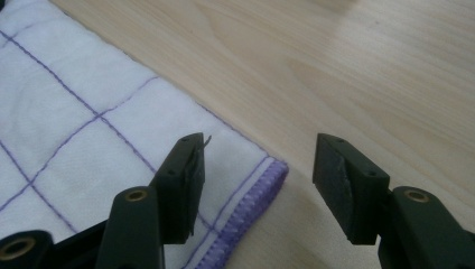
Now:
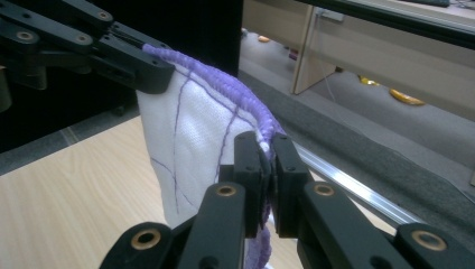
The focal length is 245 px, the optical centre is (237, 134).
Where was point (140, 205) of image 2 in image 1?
out of view
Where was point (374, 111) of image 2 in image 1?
out of view
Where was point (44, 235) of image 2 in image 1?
out of view
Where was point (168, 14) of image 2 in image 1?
out of view
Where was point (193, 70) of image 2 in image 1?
moved
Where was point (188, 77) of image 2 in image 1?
moved
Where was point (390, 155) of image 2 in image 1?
out of view
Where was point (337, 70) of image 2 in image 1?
out of view
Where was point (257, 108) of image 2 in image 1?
moved
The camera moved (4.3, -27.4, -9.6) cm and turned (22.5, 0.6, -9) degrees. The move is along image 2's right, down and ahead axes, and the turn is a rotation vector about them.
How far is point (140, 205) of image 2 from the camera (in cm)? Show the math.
In image 1: out of view, so can't triangulate
Depth by eye ≈ 43.3 cm
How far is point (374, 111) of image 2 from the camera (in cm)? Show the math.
In image 1: out of view, so can't triangulate
Depth by eye ≈ 175.9 cm
